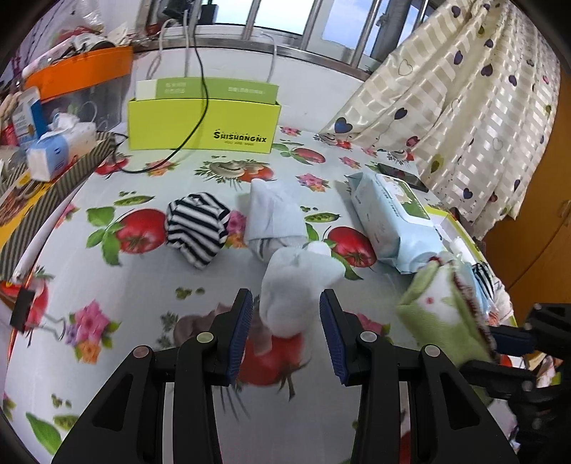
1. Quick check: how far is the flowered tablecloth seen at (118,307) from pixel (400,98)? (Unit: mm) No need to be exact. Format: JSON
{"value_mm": 663}
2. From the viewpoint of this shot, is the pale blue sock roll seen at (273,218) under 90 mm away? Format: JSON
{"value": false}
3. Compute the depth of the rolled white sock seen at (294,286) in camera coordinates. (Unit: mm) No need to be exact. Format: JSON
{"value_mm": 143}
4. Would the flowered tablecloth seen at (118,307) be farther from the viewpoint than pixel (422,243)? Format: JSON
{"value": false}
